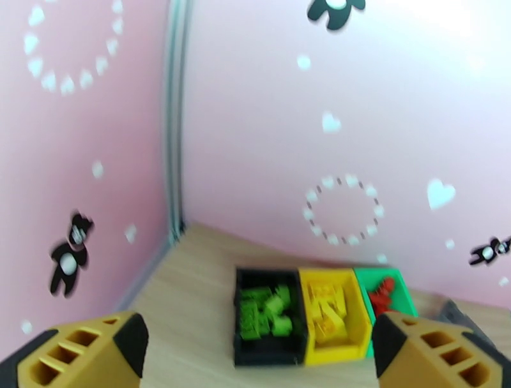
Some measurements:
Relative to the end effector, the yellow bin at (x=335, y=351) falls on the right.
On the wrist cam picture, the yellow bin at (x=335, y=351) is away from where the fingers aim, vertically, by 0.33 m down.
To be level with the yellow bin at (x=335, y=351), the gripper must still advance 0.17 m.
The approach-axis offset between the TCP and the black bin at (x=237, y=319) is 0.21 m.
The side of the gripper that the black bin at (x=237, y=319) is on is the left.
